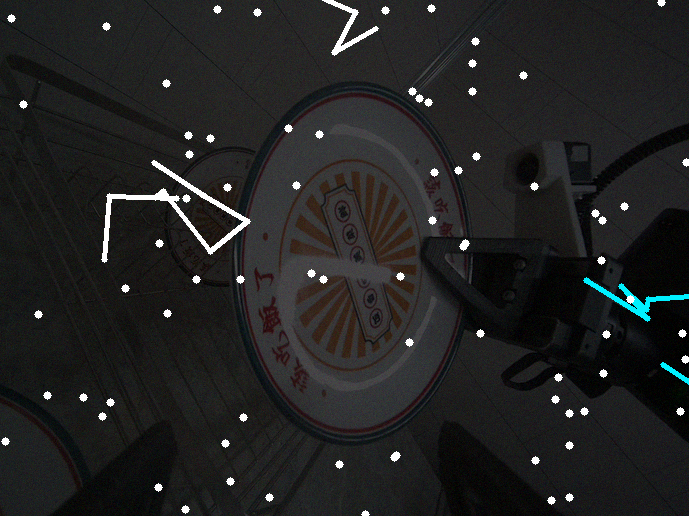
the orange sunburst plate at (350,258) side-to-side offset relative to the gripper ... Right by 1.1 inches
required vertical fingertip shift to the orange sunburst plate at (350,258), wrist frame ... Up by 0.6 inches
